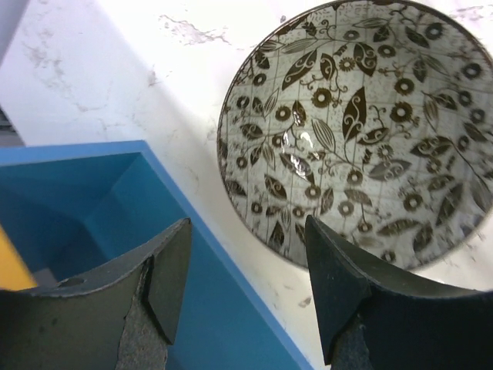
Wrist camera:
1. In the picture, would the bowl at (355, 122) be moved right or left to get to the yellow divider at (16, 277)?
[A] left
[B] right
[A]
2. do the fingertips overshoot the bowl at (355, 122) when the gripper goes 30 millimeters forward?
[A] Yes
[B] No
[B]
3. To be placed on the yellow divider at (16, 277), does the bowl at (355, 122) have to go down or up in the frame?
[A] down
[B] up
[A]
